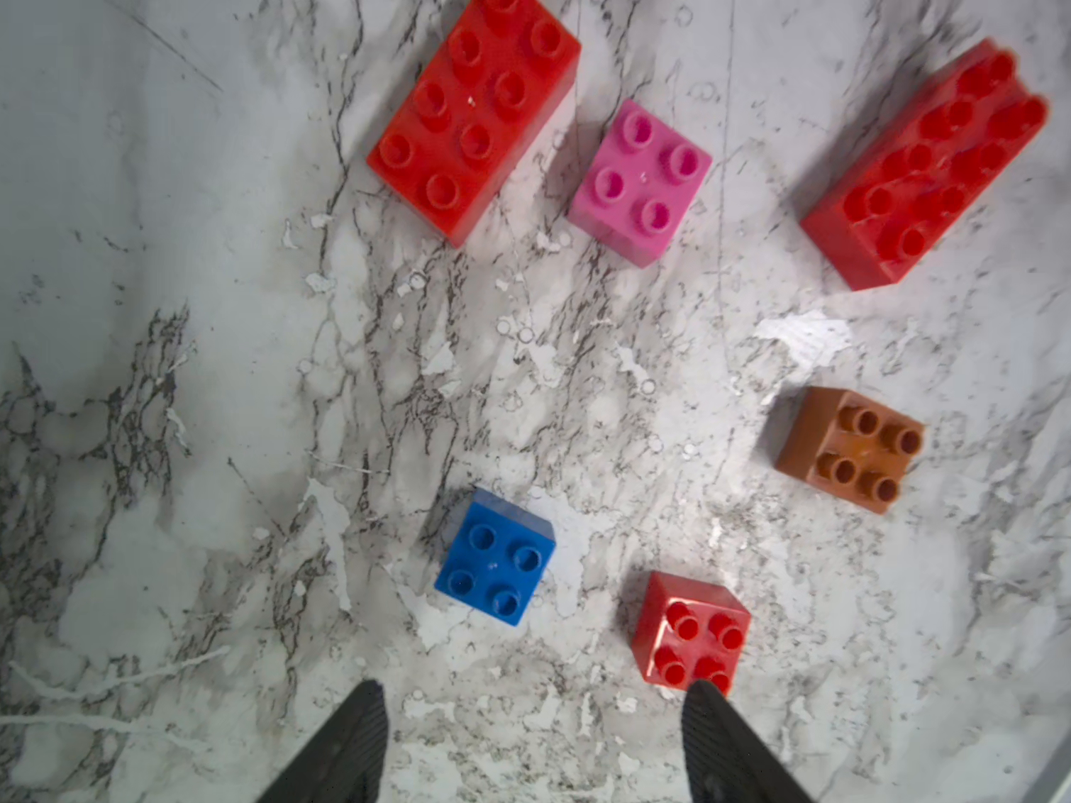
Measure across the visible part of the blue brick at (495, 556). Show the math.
Physical span ≈ 2.9 cm
Edge pixels: (456, 539), (541, 576)
Span in pixels = √((541 − 456)² + (576 − 539)²) = 93 px
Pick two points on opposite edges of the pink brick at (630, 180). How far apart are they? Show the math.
Physical span ≈ 3.1 cm
Edge pixels: (593, 160), (686, 211)
Span in pixels = √((686 − 593)² + (211 − 160)²) = 106 px
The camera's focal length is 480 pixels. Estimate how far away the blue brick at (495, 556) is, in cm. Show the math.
Distance from the camera = focal length × physical span / span in pixels = 480 × 2.9 / 93 = 15.0 cm
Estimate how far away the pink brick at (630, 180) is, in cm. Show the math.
Distance from the camera = focal length × physical span / span in pixels = 480 × 3.1 / 106 = 14.0 cm
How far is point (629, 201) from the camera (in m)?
0.140
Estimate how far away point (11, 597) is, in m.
0.162
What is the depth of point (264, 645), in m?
0.171
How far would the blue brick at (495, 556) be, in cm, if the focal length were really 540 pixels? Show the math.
Distance from the camera = focal length × physical span / span in pixels = 540 × 2.9 / 93 = 16.8 cm
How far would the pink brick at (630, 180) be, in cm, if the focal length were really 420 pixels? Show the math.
Distance from the camera = focal length × physical span / span in pixels = 420 × 3.1 / 106 = 12.3 cm
